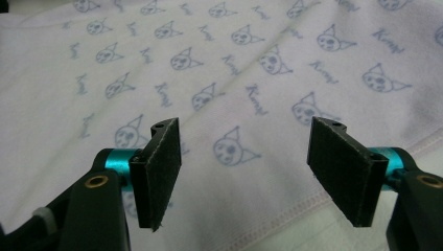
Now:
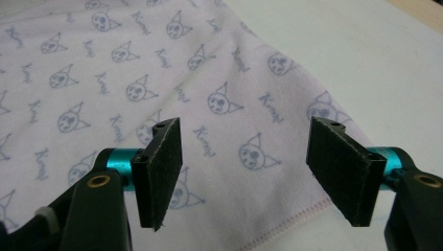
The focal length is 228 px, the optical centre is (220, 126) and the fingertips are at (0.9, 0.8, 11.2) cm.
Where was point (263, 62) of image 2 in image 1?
[374, 2]
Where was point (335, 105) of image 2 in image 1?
out of view
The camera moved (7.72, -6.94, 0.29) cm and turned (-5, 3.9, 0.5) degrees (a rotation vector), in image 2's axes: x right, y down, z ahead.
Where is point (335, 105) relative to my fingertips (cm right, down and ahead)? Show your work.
Same point in image 1: out of view, so can't triangulate
Depth by eye: about 16.3 cm
Right of the camera = (x - centre x) * depth / focal length = (335 - 220) * 16.3 / 228 = 8.2 cm
Down from the camera = (y - centre y) * depth / focal length = (105 - 126) * 16.3 / 228 = -1.5 cm
From the fingertips = (right, down, depth) - fingertips = (8.2, -1.5, 16.3) - (0.9, 0.8, 11.2) = (7.3, -2.3, 5.1) cm
If I closed now, would that point be between the fingertips? no
